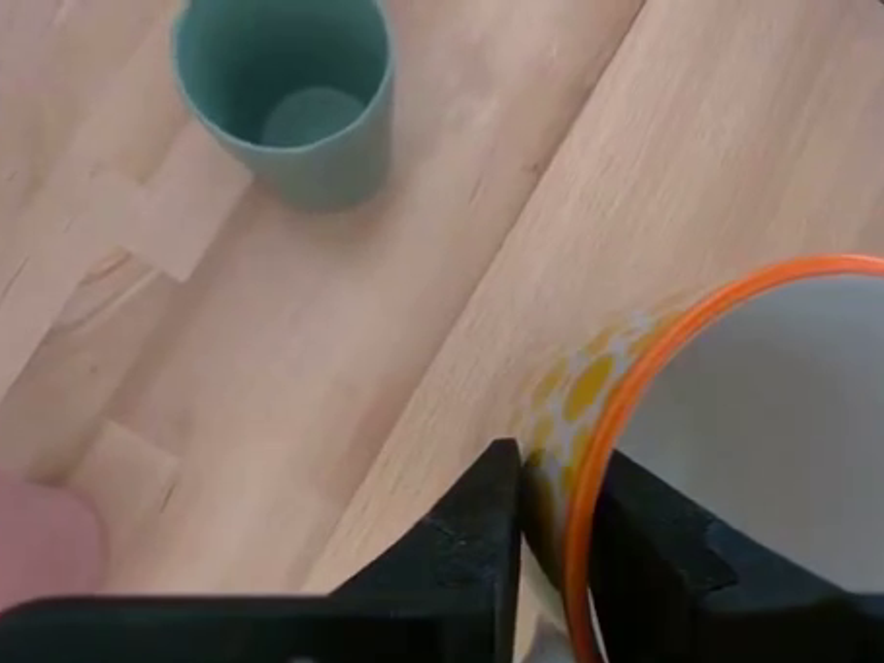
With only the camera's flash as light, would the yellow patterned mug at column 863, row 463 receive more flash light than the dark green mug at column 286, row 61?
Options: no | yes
yes
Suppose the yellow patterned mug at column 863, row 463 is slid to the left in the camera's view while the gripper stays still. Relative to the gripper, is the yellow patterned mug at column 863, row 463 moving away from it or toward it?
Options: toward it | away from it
toward it
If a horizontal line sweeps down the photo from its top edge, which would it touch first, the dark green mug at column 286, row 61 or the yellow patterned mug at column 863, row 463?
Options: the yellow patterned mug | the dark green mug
the dark green mug
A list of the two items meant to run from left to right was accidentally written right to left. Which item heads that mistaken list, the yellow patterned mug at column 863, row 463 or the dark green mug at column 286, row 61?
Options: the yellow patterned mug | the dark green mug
the yellow patterned mug
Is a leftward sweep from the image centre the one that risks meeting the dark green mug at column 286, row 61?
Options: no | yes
yes
